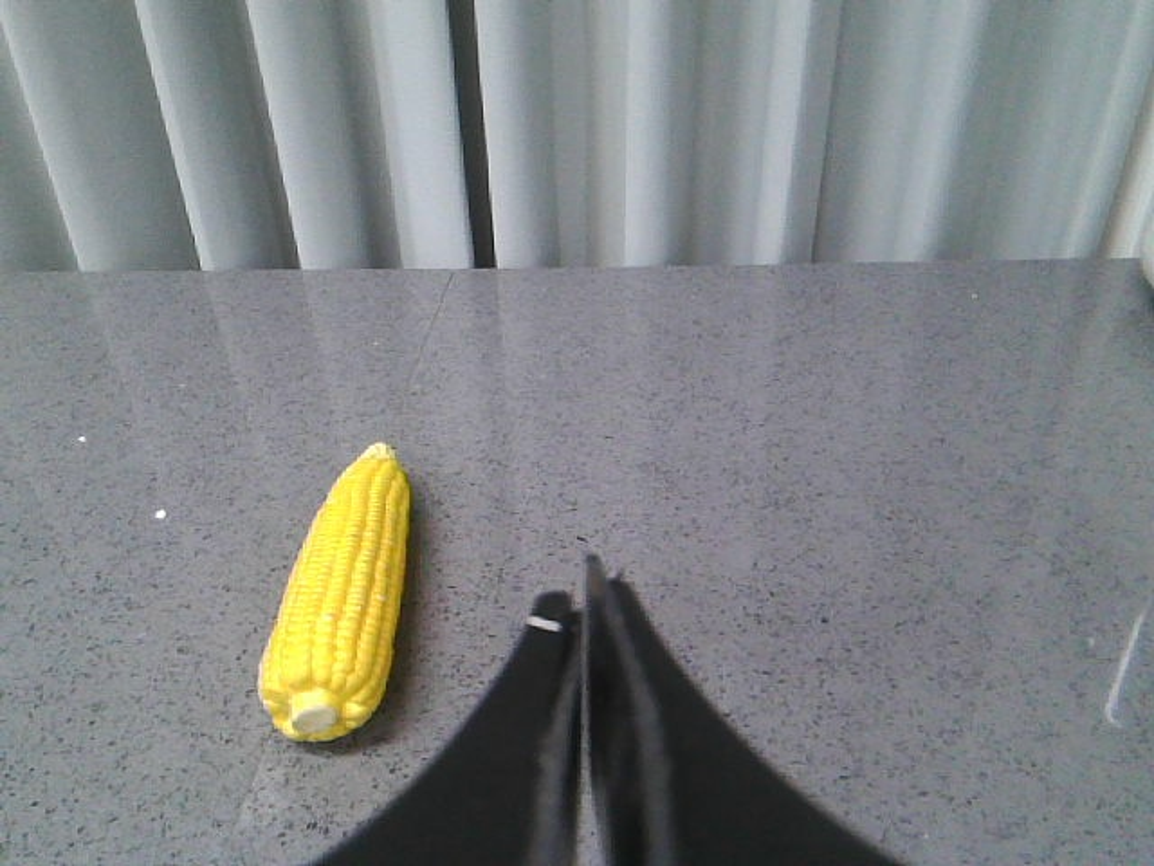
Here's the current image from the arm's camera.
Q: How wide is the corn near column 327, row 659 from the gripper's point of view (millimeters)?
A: 48 mm
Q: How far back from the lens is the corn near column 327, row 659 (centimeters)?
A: 34.1 cm
